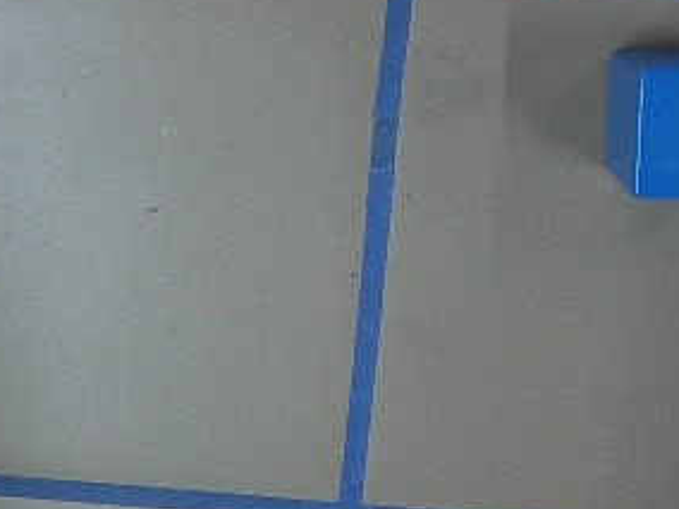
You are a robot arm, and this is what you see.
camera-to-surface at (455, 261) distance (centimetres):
46.8
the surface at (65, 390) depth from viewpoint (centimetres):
48.8
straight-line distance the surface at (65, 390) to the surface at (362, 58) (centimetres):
19.2
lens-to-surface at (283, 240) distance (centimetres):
46.7
